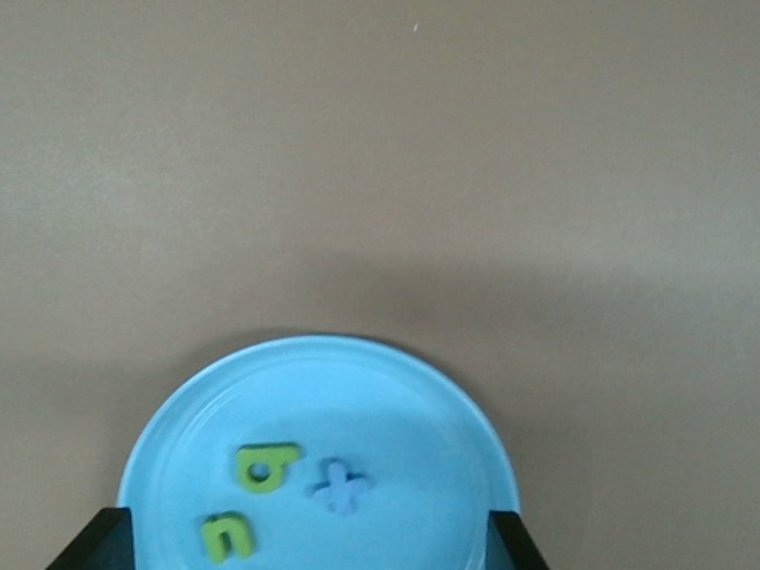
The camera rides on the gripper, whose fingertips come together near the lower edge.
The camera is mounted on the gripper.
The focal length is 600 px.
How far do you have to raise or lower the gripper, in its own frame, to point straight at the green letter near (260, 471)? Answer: 3.2 cm down
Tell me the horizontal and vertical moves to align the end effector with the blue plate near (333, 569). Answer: 0.3 cm to the right, 8.6 cm down
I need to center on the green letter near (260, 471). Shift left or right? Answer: left
